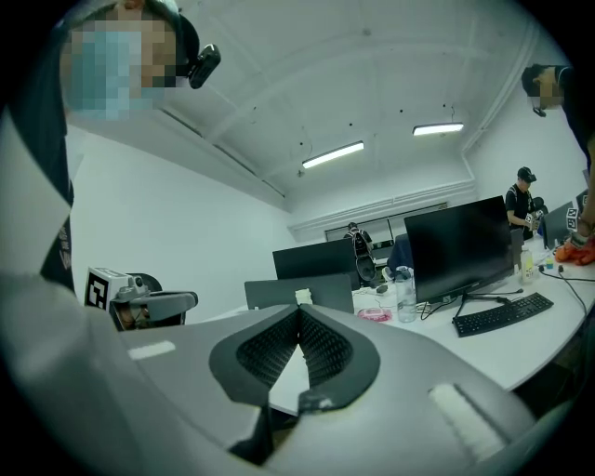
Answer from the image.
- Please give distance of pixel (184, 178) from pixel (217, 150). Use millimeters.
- Looks like 900 mm.
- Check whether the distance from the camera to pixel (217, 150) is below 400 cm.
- yes
